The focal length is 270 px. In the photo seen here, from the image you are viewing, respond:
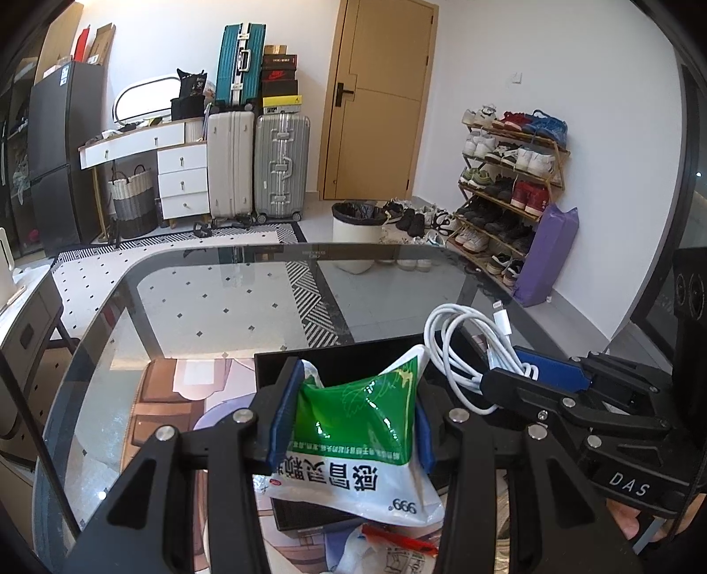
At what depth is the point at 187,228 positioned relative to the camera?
1.55m

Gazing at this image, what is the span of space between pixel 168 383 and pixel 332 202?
87.16 inches

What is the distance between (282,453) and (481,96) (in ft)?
7.34

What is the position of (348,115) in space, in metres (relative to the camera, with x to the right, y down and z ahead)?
(-0.032, -1.471, 1.892)

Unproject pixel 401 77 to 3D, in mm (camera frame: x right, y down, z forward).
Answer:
(428, -1880, 1789)

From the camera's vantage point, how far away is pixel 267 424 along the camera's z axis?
74 millimetres

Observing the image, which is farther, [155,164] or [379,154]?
[379,154]

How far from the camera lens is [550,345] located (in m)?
0.34

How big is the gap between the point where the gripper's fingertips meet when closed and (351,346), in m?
0.06

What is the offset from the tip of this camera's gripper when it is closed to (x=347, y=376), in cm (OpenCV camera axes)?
(-0.3, 3.0, 7.5)

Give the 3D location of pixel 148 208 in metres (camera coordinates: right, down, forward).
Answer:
(-1.403, -0.587, 1.412)

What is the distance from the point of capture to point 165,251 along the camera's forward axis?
1.400ft

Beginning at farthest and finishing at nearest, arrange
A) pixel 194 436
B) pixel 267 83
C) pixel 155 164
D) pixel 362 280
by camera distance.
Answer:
1. pixel 155 164
2. pixel 267 83
3. pixel 362 280
4. pixel 194 436

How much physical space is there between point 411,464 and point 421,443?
0.034ft

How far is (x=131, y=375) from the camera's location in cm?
20.7

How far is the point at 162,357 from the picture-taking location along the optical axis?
237 millimetres

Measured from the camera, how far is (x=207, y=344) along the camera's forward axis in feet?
0.88

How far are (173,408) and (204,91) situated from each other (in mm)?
1870

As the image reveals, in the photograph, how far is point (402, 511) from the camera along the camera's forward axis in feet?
0.23

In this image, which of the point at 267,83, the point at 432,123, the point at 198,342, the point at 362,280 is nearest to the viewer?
the point at 198,342

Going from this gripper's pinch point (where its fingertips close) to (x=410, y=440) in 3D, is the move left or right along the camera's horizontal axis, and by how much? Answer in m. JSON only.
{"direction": "right", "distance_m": 0.019}

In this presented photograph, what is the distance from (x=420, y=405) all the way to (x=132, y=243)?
77.21 inches

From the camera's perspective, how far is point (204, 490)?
139 mm

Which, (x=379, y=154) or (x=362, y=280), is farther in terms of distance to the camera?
(x=379, y=154)

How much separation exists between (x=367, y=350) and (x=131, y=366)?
0.840 feet

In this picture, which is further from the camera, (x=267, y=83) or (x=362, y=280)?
(x=267, y=83)

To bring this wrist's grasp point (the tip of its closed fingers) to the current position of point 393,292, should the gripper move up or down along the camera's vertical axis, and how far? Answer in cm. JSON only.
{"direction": "up", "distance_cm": 3.7}
